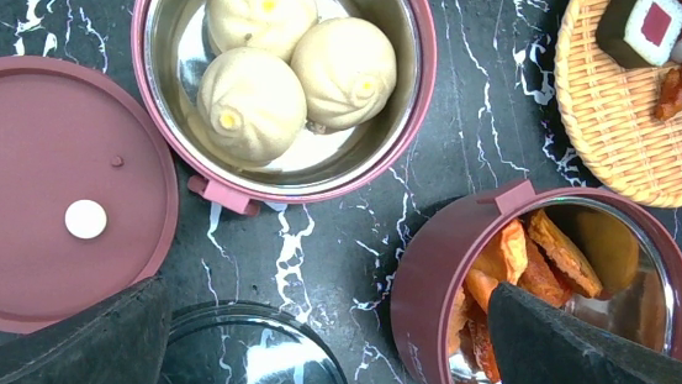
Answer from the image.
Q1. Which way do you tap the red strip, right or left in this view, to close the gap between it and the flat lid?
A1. Left.

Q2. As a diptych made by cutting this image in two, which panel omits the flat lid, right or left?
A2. Right.

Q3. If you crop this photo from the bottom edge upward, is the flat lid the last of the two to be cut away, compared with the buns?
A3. No.

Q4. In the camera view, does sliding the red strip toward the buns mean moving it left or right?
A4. Left.

